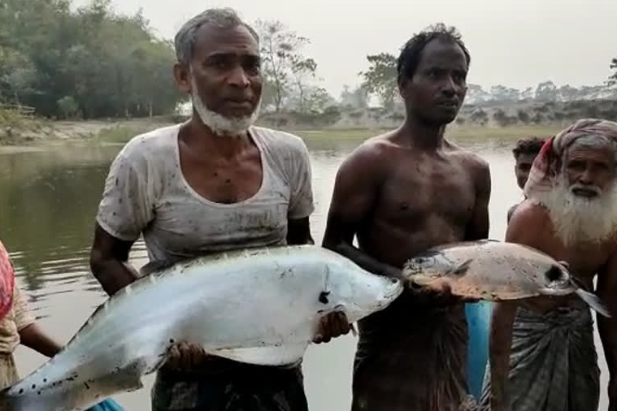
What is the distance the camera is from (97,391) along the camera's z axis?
204 cm

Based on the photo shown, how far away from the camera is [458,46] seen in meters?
3.10

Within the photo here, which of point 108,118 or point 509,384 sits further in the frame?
point 108,118

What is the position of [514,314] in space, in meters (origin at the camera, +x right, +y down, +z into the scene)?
(0.83, 0.44, 3.05)

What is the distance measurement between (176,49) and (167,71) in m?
45.1

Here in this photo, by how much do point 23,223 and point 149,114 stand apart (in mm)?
31123

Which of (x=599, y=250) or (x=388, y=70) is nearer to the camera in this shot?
(x=599, y=250)

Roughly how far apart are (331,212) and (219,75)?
2.96 feet

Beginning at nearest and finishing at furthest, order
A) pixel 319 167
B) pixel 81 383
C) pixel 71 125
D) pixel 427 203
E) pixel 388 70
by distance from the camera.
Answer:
1. pixel 81 383
2. pixel 427 203
3. pixel 319 167
4. pixel 71 125
5. pixel 388 70

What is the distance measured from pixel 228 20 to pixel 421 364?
5.09 ft

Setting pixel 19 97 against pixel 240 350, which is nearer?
pixel 240 350

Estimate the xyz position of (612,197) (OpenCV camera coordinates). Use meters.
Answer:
(1.22, -0.03, 3.04)

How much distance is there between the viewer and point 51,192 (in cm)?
1871

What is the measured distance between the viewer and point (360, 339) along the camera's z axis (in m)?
3.18

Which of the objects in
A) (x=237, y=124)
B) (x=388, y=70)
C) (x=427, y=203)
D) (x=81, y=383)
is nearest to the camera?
(x=81, y=383)

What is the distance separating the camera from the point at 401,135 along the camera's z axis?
3138 millimetres

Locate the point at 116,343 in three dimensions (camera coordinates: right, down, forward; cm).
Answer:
(-52, 37, 204)

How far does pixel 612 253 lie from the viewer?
10.0 feet

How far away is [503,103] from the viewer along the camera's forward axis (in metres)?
37.0

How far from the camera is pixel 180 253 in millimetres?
2391

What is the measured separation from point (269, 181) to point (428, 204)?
848mm

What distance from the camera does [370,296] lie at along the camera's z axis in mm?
2160

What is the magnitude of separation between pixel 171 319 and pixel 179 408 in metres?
0.47
